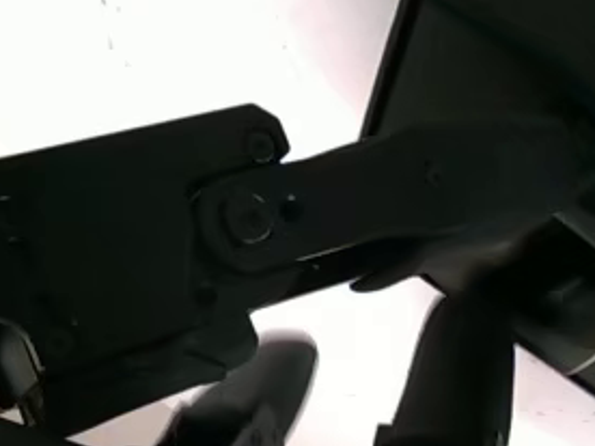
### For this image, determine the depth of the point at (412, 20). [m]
0.137 m

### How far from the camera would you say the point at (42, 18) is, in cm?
31.3 cm

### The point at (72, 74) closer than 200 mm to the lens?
no

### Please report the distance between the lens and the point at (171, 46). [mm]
272 mm

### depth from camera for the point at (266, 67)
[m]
0.249 m

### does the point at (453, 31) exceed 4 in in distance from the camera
yes

